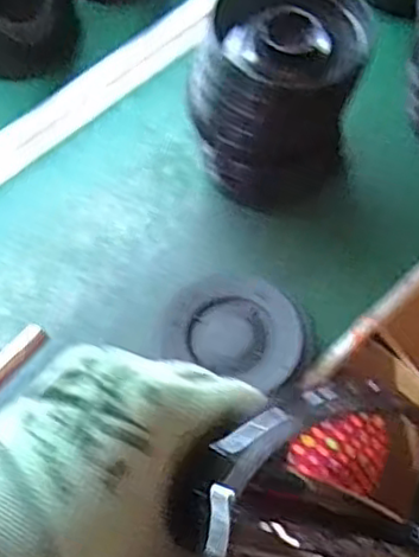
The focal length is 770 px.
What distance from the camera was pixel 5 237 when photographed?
678 mm

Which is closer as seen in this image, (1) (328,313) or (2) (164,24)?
(1) (328,313)

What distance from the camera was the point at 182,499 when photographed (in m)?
0.239

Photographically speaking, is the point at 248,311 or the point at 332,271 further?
the point at 332,271

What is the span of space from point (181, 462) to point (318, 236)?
0.481 m

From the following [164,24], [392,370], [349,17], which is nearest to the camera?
[349,17]

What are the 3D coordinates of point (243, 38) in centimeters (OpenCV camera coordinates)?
(2.6, -18.2, 59.4)

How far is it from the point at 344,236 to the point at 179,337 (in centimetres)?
19.4

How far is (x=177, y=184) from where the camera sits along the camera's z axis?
0.702 meters

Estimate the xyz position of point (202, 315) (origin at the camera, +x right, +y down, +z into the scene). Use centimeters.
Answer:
(-0.6, 3.0, 61.2)

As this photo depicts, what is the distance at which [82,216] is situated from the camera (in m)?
0.687

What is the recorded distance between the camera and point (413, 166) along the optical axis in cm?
71.7

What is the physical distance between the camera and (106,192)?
697 millimetres

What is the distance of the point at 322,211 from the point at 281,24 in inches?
7.13

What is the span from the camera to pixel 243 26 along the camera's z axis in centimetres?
59.2

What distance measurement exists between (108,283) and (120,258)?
0.084ft

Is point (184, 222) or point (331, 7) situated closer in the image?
point (331, 7)

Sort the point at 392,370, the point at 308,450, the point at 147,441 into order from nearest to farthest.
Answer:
1. the point at 147,441
2. the point at 308,450
3. the point at 392,370

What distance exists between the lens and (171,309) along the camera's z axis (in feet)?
2.010

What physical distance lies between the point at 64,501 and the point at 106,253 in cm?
45.6

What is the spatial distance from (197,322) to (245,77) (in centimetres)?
19.2

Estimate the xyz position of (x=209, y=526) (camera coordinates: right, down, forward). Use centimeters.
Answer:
(0.0, 7.3, 22.3)

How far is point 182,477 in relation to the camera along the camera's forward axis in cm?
23.8
